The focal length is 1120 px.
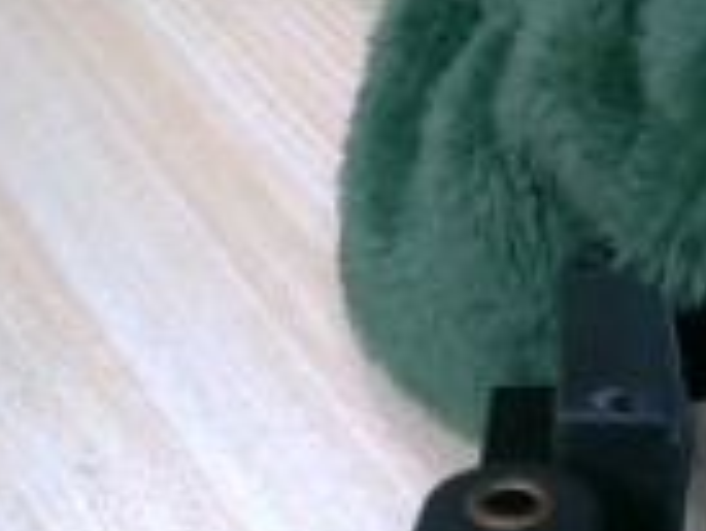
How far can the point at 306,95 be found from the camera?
16.8 cm

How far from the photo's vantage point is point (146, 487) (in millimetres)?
148

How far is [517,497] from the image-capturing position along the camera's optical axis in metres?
0.070

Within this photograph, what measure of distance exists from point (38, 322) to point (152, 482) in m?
0.033

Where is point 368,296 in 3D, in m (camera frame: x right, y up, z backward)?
(0.002, -0.003, -0.115)

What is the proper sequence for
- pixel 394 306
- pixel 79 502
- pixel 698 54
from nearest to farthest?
1. pixel 698 54
2. pixel 394 306
3. pixel 79 502

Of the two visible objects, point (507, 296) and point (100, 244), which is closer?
point (507, 296)

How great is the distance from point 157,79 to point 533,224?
0.101 m

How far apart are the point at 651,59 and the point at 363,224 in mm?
38

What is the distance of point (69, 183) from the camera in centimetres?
17.8

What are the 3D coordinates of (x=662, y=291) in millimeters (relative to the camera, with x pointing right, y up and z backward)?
(24, -2, -85)

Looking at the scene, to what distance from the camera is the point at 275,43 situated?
175 millimetres

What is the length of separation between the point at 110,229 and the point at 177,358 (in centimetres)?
2.6

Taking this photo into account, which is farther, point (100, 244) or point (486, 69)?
point (100, 244)

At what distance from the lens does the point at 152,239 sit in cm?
16.7

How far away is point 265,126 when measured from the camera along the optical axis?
168mm

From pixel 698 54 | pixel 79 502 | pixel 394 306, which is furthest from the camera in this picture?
pixel 79 502

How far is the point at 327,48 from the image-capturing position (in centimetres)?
17.1

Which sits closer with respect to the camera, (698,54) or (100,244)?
(698,54)

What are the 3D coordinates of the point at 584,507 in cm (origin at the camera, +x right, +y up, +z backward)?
(1.4, -1.5, -6.7)

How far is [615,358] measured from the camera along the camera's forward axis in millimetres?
77

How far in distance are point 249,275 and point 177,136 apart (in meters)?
0.029
